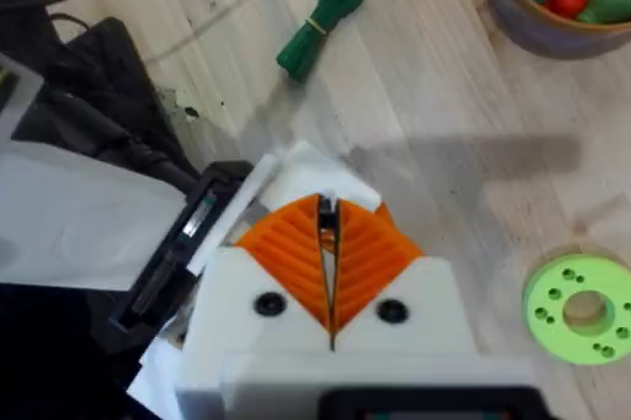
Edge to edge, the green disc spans 9 centimeters.
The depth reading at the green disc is 36 centimeters.
